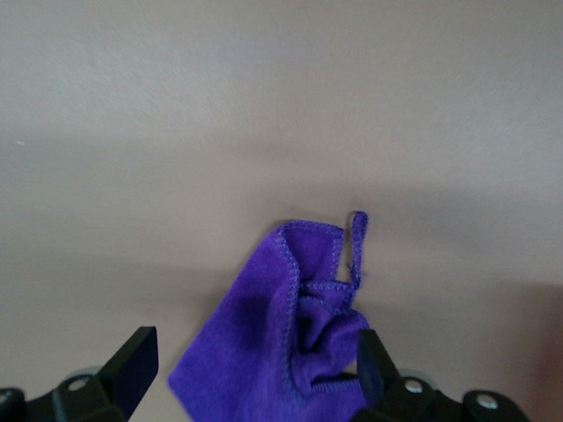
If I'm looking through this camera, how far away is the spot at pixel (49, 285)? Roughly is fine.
22 cm
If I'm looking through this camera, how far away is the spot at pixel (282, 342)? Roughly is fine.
19 cm
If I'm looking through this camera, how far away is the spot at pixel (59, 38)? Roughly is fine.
19 cm
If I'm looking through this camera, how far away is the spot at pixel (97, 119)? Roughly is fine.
20 cm
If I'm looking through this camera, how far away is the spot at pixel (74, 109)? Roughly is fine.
20 cm
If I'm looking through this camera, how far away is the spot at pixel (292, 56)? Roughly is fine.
19 cm
